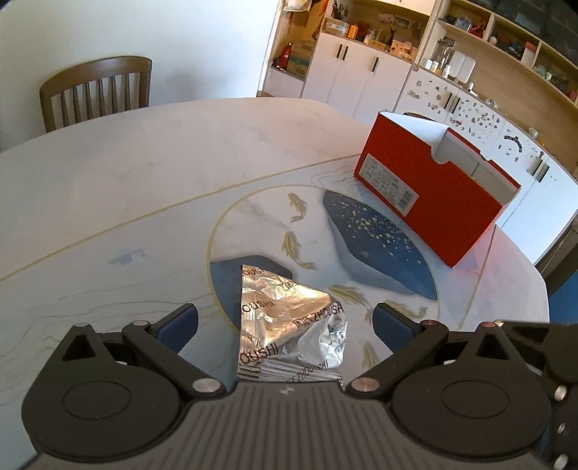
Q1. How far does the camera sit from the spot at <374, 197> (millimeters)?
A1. The spot at <374, 197> has a depth from the camera of 369 mm.

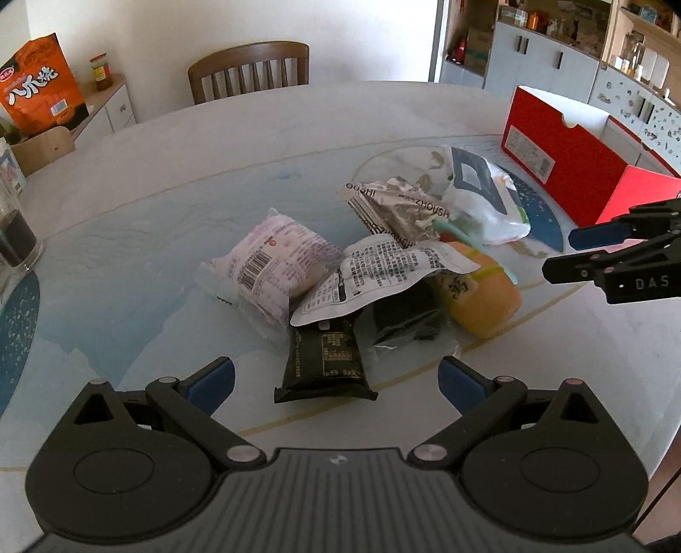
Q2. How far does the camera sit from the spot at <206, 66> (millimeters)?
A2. The spot at <206, 66> has a depth from the camera of 812 mm.

